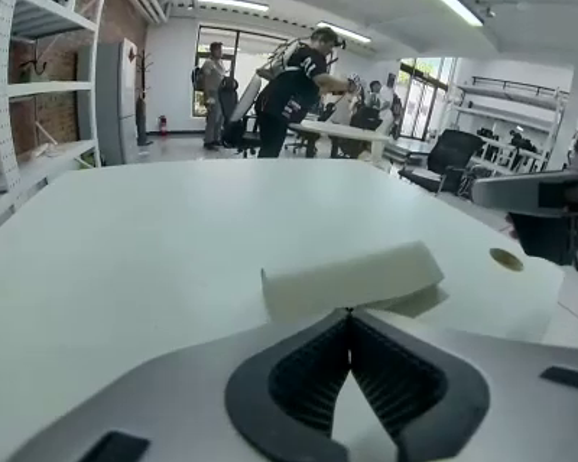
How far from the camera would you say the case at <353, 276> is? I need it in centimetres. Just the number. 17.5
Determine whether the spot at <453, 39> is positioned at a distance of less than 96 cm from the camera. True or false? false
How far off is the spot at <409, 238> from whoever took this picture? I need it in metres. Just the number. 0.270
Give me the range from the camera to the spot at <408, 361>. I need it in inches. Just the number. 2.8
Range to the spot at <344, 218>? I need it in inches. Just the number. 12.4
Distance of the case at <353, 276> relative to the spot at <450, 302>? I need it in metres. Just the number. 0.107
